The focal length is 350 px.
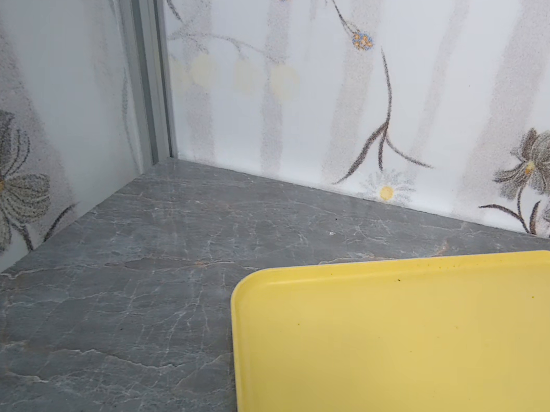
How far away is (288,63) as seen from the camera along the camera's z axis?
1.498 feet

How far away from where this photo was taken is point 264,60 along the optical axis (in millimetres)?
463

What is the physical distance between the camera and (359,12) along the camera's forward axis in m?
0.412

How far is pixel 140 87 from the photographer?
48.2cm

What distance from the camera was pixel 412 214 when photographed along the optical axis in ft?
1.391

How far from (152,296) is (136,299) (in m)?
0.010

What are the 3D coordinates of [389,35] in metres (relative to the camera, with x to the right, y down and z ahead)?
(0.138, -0.189, 0.412)

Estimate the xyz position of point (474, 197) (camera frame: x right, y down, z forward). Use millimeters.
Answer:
(284, -14, 451)

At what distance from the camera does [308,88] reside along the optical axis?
462 mm

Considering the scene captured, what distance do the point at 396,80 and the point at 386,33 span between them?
51mm

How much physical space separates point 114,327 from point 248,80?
319 mm

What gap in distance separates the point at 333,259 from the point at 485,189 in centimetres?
27.0

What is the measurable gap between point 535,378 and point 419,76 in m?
0.340

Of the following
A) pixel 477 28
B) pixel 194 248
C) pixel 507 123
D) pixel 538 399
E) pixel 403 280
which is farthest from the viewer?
pixel 507 123

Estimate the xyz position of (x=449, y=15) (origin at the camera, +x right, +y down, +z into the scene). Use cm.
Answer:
(20.1, -20.5, 38.5)

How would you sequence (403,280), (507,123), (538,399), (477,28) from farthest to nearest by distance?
(507,123)
(477,28)
(403,280)
(538,399)

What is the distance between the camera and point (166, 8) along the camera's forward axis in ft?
1.539

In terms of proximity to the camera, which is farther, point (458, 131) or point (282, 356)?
point (458, 131)

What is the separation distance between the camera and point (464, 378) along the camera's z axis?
22.0cm

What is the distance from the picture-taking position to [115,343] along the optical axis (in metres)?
0.253

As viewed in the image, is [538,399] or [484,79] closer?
[538,399]

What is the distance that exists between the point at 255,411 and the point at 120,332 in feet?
0.364

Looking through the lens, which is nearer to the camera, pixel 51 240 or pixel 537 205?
pixel 51 240
